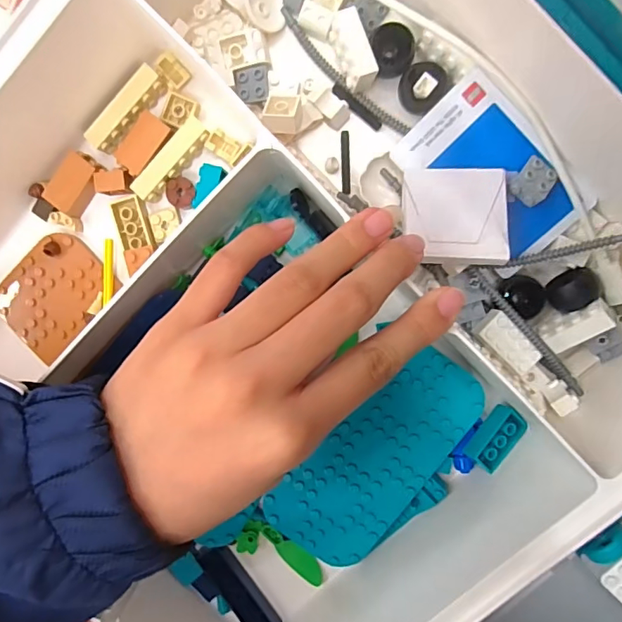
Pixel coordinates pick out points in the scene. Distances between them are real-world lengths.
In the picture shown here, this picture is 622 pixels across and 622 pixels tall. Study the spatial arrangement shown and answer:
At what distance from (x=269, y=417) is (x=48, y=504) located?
0.08 metres

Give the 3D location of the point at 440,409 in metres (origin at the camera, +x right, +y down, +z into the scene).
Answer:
(0.066, 0.051, 0.254)

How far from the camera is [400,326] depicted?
0.19 meters

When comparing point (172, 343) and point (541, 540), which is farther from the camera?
point (541, 540)

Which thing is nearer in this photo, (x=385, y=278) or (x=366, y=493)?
(x=385, y=278)

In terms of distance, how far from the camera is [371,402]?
254 millimetres

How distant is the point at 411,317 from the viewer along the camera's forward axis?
188 mm

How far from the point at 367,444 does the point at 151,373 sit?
0.13m

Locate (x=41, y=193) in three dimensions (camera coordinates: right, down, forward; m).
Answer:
(-0.141, -0.061, 0.250)

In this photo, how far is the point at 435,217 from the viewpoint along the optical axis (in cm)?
23.0

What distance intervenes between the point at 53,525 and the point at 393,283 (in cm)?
14.0

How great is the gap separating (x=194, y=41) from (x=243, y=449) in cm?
20.9

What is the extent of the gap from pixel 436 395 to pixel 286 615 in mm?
160

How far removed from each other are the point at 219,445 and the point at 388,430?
0.12 metres

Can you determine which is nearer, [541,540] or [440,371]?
[541,540]

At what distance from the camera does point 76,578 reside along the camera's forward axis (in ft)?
0.51

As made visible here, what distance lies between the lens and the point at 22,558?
0.15m

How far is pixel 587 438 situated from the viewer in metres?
0.23

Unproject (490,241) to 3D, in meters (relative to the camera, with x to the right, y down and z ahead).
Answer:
(0.079, -0.030, 0.225)

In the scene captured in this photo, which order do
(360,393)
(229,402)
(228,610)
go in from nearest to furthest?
(229,402) < (360,393) < (228,610)

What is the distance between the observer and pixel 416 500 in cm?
26.1

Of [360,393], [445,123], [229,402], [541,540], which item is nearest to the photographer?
[229,402]

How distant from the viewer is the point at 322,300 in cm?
16.7
